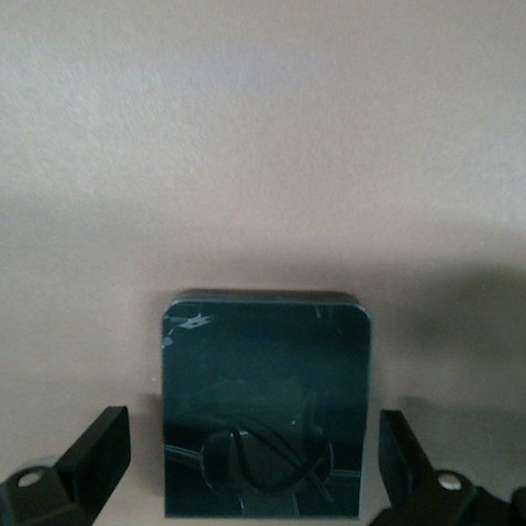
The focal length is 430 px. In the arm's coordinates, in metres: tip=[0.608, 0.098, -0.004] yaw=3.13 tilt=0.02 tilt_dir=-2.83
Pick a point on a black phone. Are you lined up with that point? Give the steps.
Black phone: pixel (266, 401)
Going straight down, the gripper lands at: (258, 419)
Error right in the picture ≈ 0.004 m
Error up in the picture ≈ 0.016 m
Picture right, in the arm's axes = (cos(yaw), sin(yaw)) = (cos(3.13), sin(3.13)) = (-1.000, 0.012)
Picture up, in the arm's axes = (-sin(yaw), cos(yaw)) = (-0.012, -1.000)
Move = error right × picture right + error up × picture up = 0.004 × (-1.000, 0.012) + 0.016 × (-0.012, -1.000) = (-0.004, -0.016) m
New position = tip + move = (0.608, 0.098) + (-0.004, -0.016) = (0.604, 0.082) m
Length of the move = √((-0.004)² + (-0.016)²) = 0.016 m
Lined up (within 0.02 m)? 0.016 < 0.02, so yes
